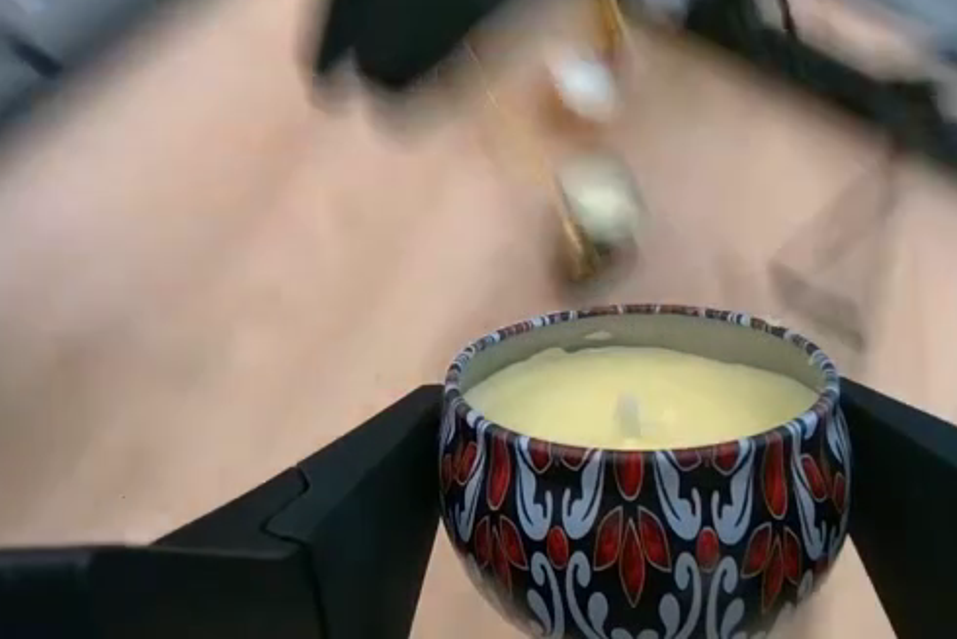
Centering the tool tip on the patterned bowl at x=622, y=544 calls for a sideways translation of 0.4 cm left.
Looking through the camera, the patterned bowl is about 7.2 cm away.
